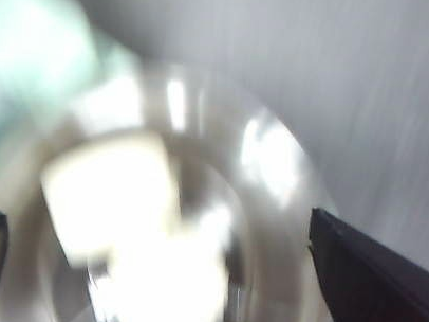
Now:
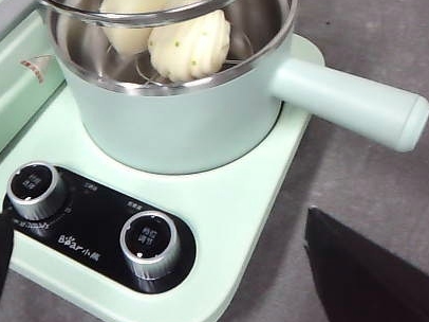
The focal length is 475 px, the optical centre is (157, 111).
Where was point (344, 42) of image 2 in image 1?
[372, 152]
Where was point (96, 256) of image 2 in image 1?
out of view
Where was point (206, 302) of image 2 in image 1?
out of view
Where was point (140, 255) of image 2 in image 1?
out of view
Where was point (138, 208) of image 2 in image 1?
out of view
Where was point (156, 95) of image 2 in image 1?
out of view
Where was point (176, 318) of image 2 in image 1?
out of view
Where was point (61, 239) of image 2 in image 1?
out of view
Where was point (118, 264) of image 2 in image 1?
out of view
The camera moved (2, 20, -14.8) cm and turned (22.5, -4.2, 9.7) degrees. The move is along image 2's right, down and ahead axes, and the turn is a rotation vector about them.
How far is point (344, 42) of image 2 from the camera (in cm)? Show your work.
In image 1: (372, 152)
Lens distortion: small
With the camera's turn undone = (372, 152) rotated by (-22.5, 4.2, -9.7) degrees = (463, 314)
Parallax in y = 314 - 42 = 272 px
Pixels from centre = 314 - 111 = 203 px
Depth = (focal length * move down - pixels from centre * move ahead) / parallax = (475 * 20 - 203 * (-14.8)) / 272 = (9500 - (-3004.4)) / 272 = 12504.4 / 272 = 46.0 cm
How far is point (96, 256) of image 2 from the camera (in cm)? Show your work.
In image 1: out of view, so can't triangulate
Depth: about 28.5 cm
